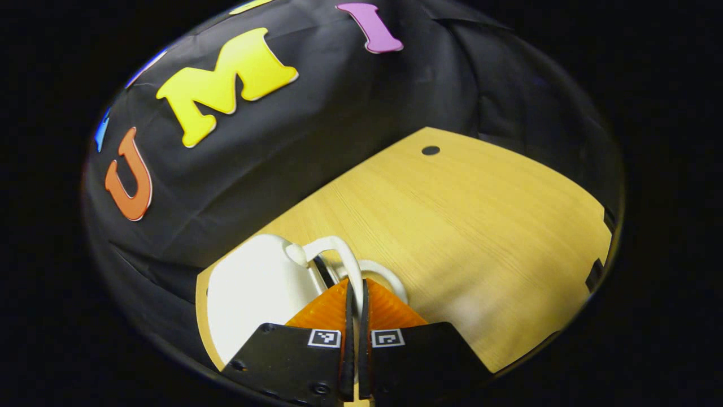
> Estimate the distance between the camera and the wooden table at (452, 226).
Options: 0.289 metres | 0.189 metres
0.289 metres
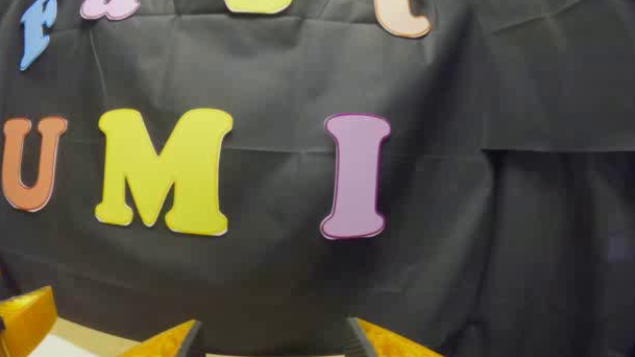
> Estimate the distance between the camera and the surface at (466, 45).
Options: 1.679 metres | 0.892 metres
0.892 metres
